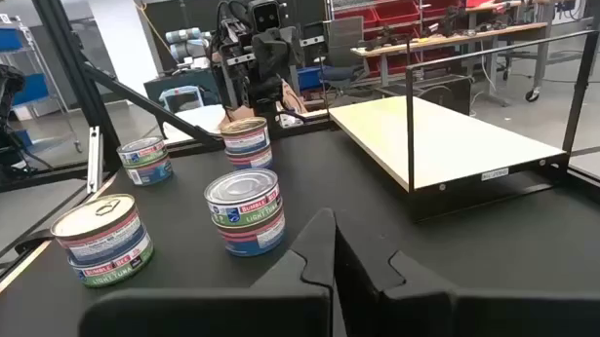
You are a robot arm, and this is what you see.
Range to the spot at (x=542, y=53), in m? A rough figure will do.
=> 3.24 m
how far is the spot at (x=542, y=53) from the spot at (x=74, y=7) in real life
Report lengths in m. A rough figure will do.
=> 5.38 m
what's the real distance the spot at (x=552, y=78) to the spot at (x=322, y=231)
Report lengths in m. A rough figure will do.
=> 4.70 m
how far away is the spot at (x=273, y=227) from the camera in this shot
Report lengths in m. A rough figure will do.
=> 0.37 m
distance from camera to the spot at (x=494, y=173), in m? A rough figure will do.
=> 0.36 m
